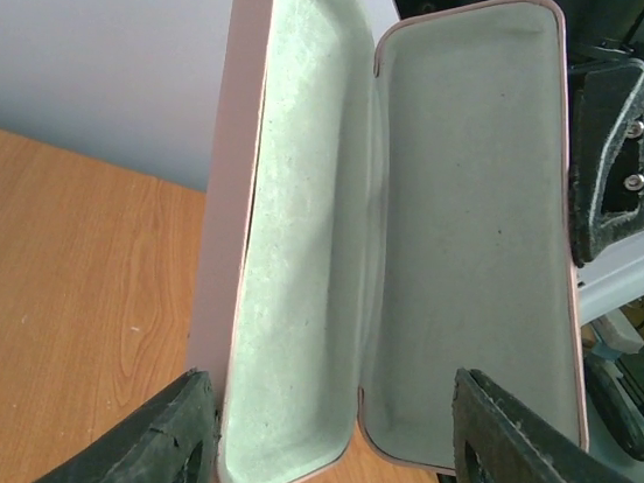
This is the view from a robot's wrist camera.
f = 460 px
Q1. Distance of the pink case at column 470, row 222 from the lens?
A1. Roughly 14.8 centimetres

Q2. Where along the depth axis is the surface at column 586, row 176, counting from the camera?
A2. Roughly 13.7 centimetres

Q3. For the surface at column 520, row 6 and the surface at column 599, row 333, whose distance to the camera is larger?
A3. The surface at column 599, row 333

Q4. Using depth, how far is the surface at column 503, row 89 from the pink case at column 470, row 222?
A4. Roughly 4.6 centimetres

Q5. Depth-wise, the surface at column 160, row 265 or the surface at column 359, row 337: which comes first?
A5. The surface at column 359, row 337

